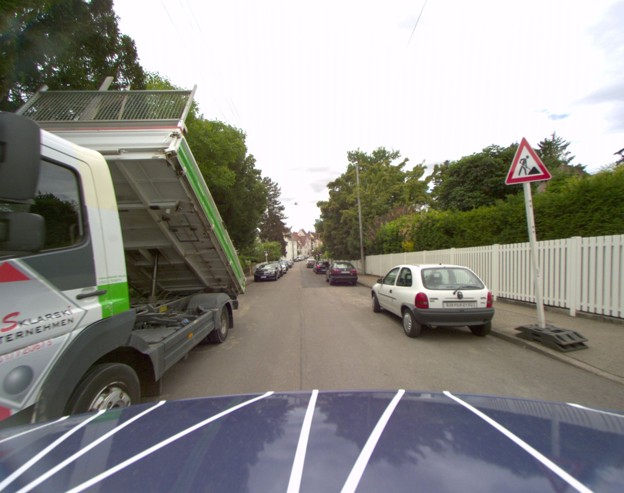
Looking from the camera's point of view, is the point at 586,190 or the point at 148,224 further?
the point at 586,190

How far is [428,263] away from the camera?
11274 mm

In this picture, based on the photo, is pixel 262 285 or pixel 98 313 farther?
pixel 262 285

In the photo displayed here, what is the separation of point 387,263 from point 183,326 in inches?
570

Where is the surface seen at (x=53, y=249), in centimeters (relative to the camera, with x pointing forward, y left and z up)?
(189, 188, -3)

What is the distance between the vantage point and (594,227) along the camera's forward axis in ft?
17.6

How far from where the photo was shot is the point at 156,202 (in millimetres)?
3669

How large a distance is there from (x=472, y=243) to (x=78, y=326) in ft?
34.8

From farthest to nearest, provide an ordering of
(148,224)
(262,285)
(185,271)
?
(262,285) → (185,271) → (148,224)

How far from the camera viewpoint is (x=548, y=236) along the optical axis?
6.30 meters

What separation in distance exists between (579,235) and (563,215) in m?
0.57

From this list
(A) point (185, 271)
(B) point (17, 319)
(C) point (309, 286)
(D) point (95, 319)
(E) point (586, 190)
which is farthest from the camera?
(C) point (309, 286)

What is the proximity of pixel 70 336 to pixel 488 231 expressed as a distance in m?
10.3

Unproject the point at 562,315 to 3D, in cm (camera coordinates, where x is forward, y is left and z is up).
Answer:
(556, -566, -155)

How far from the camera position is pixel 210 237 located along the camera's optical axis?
14.5ft

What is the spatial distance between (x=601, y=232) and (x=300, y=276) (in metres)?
22.7

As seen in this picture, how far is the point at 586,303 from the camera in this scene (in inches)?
196

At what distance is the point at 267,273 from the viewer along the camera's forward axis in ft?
67.6

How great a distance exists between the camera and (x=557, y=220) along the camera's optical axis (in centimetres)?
608

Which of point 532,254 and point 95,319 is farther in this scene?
point 532,254

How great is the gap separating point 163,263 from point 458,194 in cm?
1347

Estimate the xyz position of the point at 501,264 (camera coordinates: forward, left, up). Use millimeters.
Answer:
(7155, -5401, -535)

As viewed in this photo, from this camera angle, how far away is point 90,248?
2.06 m
